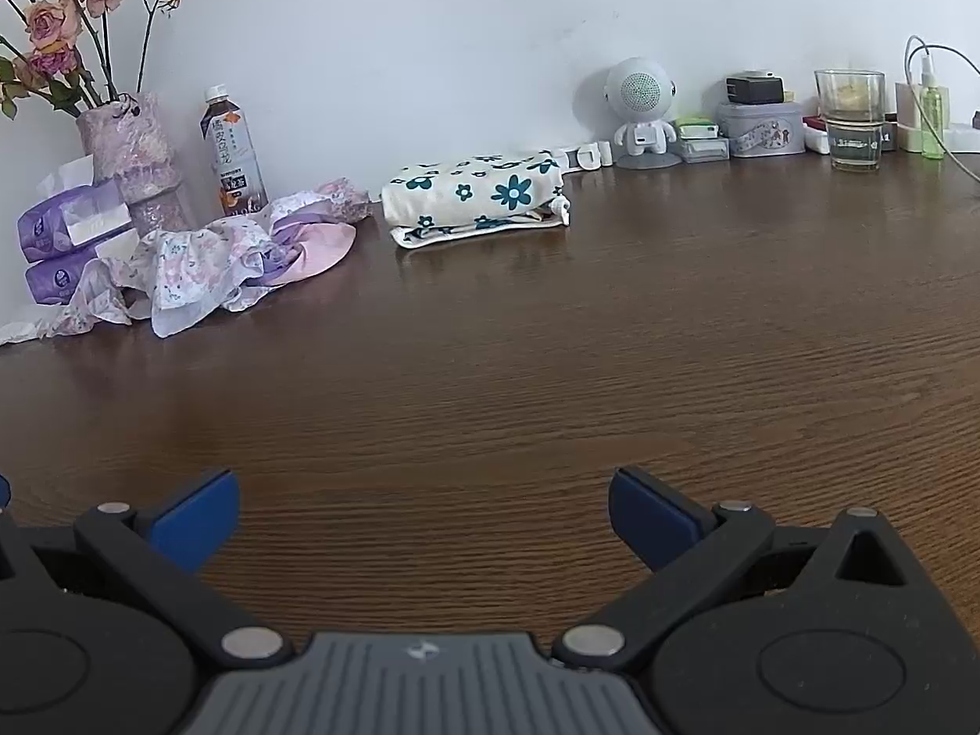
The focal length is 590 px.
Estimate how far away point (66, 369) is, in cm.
45.3
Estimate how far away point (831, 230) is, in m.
0.360
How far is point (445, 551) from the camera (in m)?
0.190
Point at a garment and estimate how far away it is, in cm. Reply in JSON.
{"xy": [480, 195], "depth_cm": 50.0}
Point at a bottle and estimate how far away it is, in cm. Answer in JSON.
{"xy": [223, 125], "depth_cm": 70.3}
